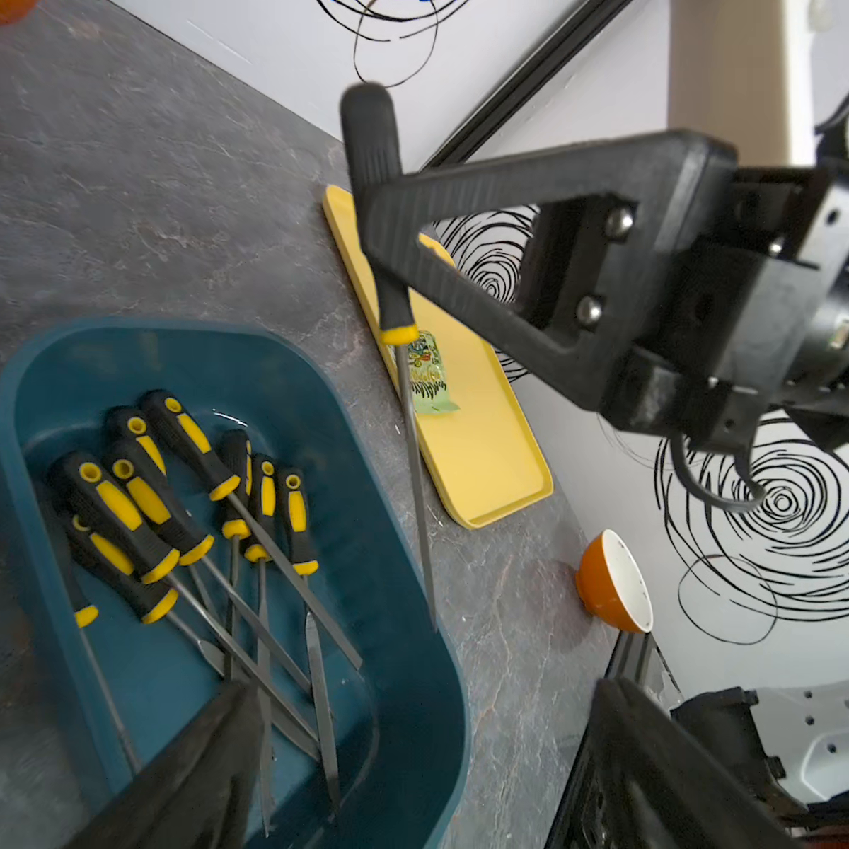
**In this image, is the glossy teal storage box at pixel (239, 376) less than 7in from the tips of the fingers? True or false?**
false

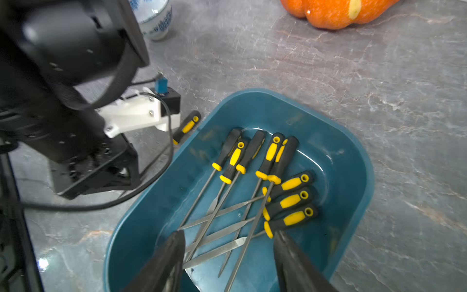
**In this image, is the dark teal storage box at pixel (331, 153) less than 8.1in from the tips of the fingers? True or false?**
true

